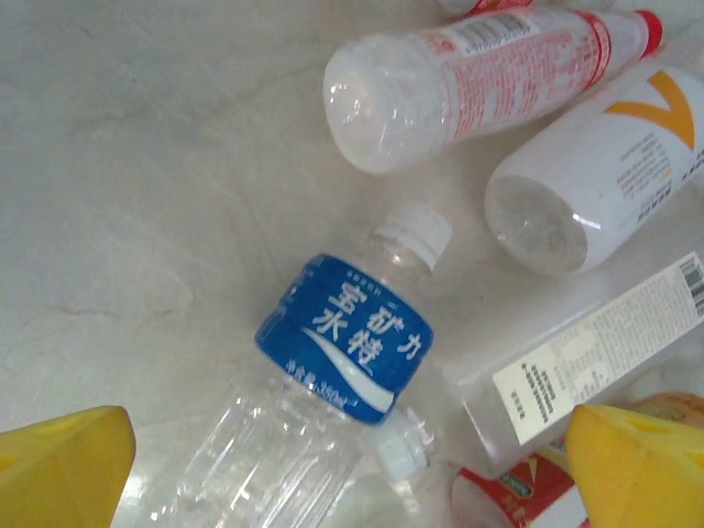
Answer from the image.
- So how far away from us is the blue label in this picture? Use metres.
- 0.154 meters.
